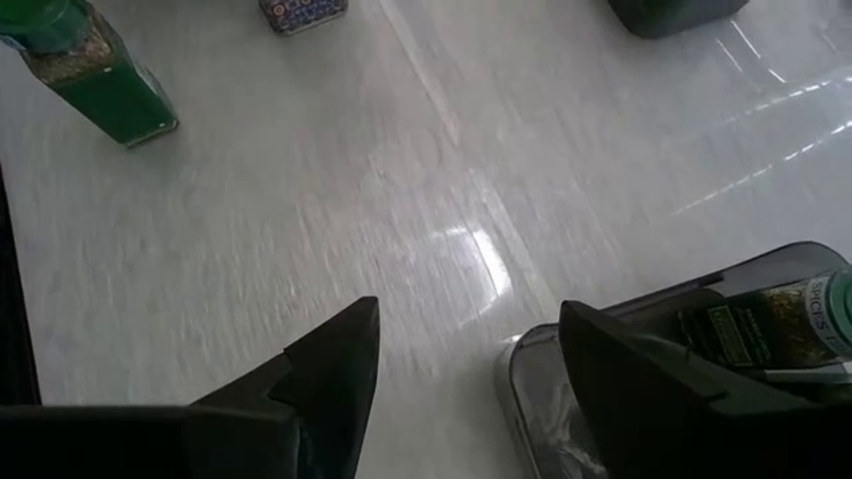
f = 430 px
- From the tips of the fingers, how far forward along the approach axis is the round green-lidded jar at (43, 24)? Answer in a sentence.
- Moving straight along its axis, the tool tip reaches the level of the round green-lidded jar at (43, 24) after 15.2 cm.
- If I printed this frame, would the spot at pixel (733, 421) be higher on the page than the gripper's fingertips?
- No.
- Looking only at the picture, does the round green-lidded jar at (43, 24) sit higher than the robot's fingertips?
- Yes.
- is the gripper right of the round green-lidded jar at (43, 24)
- Yes
